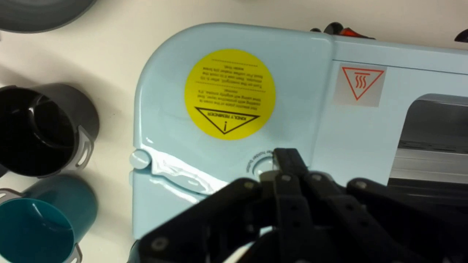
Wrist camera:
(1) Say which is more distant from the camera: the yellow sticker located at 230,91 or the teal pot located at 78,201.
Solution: the teal pot
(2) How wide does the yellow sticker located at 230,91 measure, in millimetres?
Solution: 65 millimetres
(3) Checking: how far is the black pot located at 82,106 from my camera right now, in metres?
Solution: 0.361 metres
